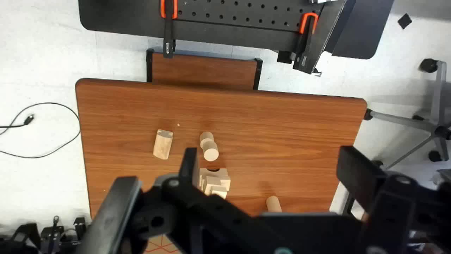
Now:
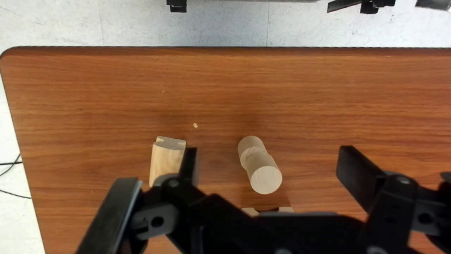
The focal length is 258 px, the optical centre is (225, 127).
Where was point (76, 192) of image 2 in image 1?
[110, 156]
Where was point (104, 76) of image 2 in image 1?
[132, 97]
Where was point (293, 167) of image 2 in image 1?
[227, 148]
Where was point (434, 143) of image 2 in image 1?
[299, 140]
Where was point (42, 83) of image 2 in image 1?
[98, 99]
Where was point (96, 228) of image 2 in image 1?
on the gripper
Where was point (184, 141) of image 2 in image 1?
[172, 133]
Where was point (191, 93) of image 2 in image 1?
[177, 109]
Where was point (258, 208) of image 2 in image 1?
[209, 168]
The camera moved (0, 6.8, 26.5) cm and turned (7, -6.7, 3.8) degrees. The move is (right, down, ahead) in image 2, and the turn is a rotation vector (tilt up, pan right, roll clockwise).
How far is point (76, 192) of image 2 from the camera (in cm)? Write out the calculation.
In image 1: (110, 156)
Lens distortion: small
With the camera's turn undone = (110, 156) rotated by (-7, 6.7, -3.8) degrees = (146, 193)
Disparity in x = 146 - 76 = 70 px
Pixels from centre = 146 - 225 = -79 px
Depth = (focal length * move right - pixels from centre * move ahead) / disparity = (258 * 0 - (-79) * 26.5) / 70 = (0 - (-2093.5)) / 70 = 2093.5 / 70 = 29.9 cm
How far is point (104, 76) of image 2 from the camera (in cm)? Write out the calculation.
In image 1: (132, 97)
Lens distortion: small
With the camera's turn undone = (132, 97) rotated by (-7, 6.7, -3.8) degrees = (165, 134)
Disparity in x = 165 - 104 = 61 px
Pixels from centre = 165 - 225 = -60 px
Depth = (focal length * move right - pixels from centre * move ahead) / disparity = (258 * 0 - (-60) * 26.5) / 61 = (0 - (-1590)) / 61 = 1590 / 61 = 26.1 cm
